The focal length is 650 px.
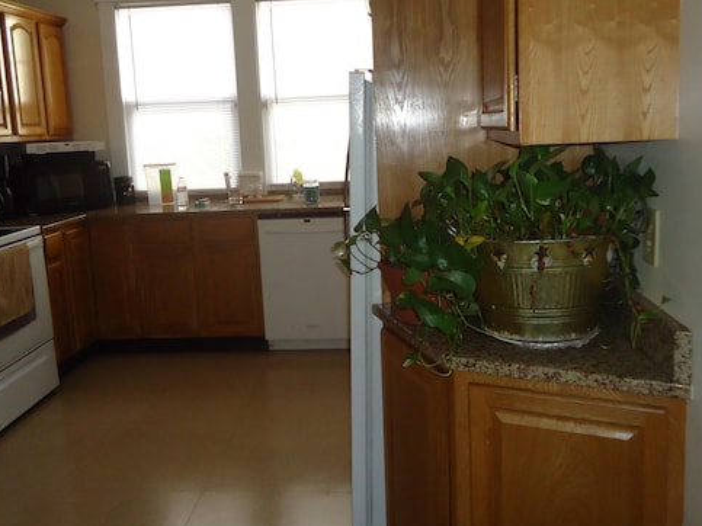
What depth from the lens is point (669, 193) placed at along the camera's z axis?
4.36ft

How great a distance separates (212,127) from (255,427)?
221cm

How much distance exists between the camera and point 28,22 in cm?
392

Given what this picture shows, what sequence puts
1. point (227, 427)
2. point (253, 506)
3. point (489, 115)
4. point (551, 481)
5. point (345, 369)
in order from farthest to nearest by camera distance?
point (345, 369) > point (227, 427) > point (253, 506) > point (489, 115) > point (551, 481)

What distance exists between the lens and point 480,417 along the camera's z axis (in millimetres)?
1441

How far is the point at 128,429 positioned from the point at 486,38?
2.48m

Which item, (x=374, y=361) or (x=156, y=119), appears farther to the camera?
(x=156, y=119)

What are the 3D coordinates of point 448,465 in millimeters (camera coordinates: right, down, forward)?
(223, 464, 1517)

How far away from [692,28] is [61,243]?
136 inches

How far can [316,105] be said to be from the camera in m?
4.35

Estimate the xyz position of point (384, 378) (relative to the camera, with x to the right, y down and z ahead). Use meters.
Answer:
(0.10, 0.33, 1.88)

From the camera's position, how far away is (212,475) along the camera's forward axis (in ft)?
8.86

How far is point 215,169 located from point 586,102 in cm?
349

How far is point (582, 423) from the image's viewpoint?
1344mm

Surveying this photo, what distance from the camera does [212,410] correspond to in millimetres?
3326

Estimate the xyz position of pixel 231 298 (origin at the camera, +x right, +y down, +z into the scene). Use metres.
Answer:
(-0.74, 0.22, 4.05)

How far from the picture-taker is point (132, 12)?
14.1ft

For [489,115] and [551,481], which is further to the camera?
[489,115]

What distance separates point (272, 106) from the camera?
437 centimetres

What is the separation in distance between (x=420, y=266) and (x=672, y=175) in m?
0.55

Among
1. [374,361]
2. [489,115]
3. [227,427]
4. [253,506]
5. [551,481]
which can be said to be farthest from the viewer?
[227,427]

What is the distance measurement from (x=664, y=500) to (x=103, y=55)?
422 cm
